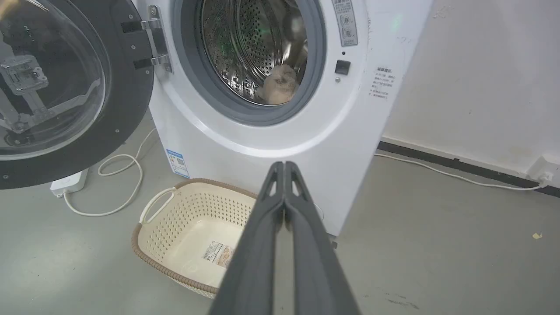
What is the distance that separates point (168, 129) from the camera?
0.641 metres

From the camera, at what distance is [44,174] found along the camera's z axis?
420mm

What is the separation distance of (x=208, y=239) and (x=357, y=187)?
0.437 m

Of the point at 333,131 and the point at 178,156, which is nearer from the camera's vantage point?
the point at 333,131

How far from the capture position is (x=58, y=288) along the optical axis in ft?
1.641

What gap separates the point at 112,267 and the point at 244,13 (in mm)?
882

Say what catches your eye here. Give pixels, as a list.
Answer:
- white cable (140, 173)

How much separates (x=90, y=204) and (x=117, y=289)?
0.346m

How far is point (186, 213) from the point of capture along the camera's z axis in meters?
0.619

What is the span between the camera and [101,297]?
1.616 feet

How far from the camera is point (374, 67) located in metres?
0.326

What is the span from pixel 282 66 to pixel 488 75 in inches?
27.54

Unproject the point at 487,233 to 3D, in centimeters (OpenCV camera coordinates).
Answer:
(68.4, 25.4, 66.6)

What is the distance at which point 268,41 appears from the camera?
0.764m

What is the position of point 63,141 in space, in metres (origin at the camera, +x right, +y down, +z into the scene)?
(-0.386, -0.026, 0.368)

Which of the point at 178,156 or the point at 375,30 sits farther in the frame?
the point at 178,156

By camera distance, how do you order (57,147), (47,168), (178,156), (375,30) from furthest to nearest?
(178,156), (47,168), (57,147), (375,30)

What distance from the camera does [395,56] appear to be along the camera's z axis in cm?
30.8
